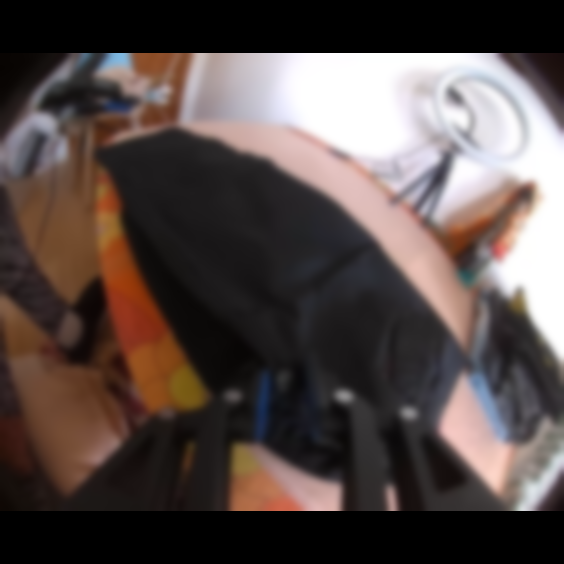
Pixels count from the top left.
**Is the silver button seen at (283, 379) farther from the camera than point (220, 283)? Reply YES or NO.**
NO.

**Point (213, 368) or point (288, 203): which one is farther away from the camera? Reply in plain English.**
Between point (213, 368) and point (288, 203), the one lying at greater depth is point (288, 203).

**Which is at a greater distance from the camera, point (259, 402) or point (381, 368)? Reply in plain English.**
In terms of distance to the camera, between point (259, 402) and point (381, 368) the larger belongs to point (381, 368).

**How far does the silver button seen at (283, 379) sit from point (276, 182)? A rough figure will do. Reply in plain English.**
Measured in 3D, the distance from point (276, 182) to the silver button seen at (283, 379) is 25 centimeters.

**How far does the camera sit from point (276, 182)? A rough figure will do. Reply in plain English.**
The range from the camera to point (276, 182) is 26 centimeters.

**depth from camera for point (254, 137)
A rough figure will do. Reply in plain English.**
From the lens, point (254, 137) is about 40 centimeters away.

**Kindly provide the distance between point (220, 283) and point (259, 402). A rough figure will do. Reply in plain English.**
As the crow flies, point (220, 283) to point (259, 402) is 11 centimeters.

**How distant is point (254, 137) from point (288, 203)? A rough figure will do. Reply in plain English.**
The real-world distance between point (288, 203) and point (254, 137) is approximately 31 centimeters.

